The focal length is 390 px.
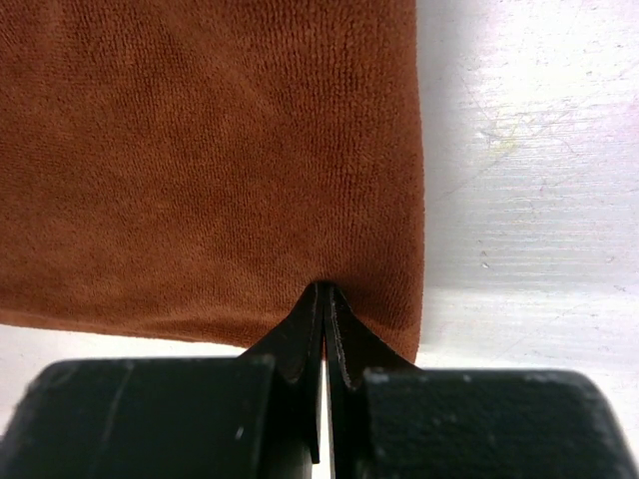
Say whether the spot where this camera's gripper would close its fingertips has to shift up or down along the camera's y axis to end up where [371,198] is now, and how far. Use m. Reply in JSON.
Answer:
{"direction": "up", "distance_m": 0.031}

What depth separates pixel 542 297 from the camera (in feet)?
0.459

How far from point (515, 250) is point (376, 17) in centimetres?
8.6

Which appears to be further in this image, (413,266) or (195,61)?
(413,266)

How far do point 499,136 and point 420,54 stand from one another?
0.032 meters

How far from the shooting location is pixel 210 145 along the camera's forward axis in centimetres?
11.7

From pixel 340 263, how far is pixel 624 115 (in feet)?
0.288

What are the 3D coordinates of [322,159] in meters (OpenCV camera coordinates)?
(-0.001, -0.024, 0.108)

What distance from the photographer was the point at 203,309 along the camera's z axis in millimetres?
164

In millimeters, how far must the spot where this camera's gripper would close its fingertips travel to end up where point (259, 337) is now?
42

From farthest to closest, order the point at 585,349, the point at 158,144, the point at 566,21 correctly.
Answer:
the point at 585,349, the point at 158,144, the point at 566,21

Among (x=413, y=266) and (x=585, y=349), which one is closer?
(x=413, y=266)

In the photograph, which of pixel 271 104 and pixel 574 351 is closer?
pixel 271 104

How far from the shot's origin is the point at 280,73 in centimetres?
9.6

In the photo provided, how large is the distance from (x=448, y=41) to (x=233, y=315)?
125 mm

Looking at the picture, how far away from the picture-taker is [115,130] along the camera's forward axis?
0.388ft

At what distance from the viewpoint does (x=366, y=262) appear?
0.419 feet

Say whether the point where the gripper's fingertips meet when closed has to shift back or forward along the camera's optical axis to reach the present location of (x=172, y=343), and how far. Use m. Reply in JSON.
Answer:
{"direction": "forward", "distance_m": 0.055}

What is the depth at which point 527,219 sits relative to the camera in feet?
0.402

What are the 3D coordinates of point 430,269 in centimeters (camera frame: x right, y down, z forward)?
(3.7, 0.9, 14.3)

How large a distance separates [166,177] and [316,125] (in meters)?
0.055

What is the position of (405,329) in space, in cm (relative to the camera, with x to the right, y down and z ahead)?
(2.9, 3.1, 14.4)

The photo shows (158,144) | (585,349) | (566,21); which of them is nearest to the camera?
(566,21)

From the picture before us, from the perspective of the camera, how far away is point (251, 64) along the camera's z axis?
0.316 feet

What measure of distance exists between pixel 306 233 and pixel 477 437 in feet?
0.336

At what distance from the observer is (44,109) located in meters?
0.119

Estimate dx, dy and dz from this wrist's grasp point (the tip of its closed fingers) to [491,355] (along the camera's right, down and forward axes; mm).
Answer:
(70, 28, 14)
